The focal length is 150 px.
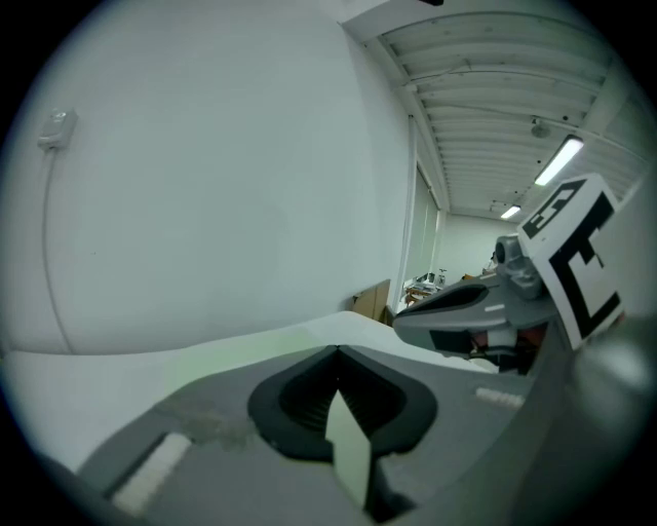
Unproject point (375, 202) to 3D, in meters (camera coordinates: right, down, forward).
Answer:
(0.247, -0.383, 0.861)

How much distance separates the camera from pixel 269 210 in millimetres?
432

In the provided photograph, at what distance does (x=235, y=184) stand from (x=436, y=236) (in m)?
4.840

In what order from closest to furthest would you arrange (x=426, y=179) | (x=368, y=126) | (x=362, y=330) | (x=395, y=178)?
1. (x=362, y=330)
2. (x=368, y=126)
3. (x=395, y=178)
4. (x=426, y=179)

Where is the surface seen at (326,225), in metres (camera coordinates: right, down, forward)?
(-0.026, -0.170, 0.615)

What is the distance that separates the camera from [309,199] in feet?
1.736

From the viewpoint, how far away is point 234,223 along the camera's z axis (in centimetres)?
36.8

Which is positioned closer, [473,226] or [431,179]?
[431,179]

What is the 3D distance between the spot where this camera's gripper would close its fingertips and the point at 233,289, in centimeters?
41.1

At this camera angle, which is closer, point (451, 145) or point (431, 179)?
point (451, 145)

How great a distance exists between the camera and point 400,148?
1.033m

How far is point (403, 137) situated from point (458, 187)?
8.840 feet

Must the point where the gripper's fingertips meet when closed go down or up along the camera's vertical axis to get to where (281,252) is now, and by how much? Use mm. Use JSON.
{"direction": "up", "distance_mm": 103}

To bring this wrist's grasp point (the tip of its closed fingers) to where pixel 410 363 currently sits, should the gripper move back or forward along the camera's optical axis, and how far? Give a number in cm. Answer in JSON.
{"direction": "back", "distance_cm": 3.6}

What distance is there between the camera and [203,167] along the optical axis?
0.275 m

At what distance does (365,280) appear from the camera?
950 millimetres

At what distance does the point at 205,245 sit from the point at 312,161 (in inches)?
17.54

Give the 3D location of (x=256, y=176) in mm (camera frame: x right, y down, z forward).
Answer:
(-221, -260, 377)

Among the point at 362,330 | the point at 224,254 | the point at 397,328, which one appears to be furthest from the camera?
the point at 362,330

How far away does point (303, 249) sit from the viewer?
0.553 m

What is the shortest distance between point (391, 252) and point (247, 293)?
1056mm

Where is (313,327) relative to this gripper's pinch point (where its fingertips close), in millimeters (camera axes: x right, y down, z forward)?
(-68, 129, 339)

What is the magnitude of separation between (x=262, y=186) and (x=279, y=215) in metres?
0.102

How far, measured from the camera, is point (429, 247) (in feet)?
11.017

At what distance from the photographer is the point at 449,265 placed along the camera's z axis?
400.2 centimetres

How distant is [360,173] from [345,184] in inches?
5.96

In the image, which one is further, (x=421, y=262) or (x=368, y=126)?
(x=421, y=262)
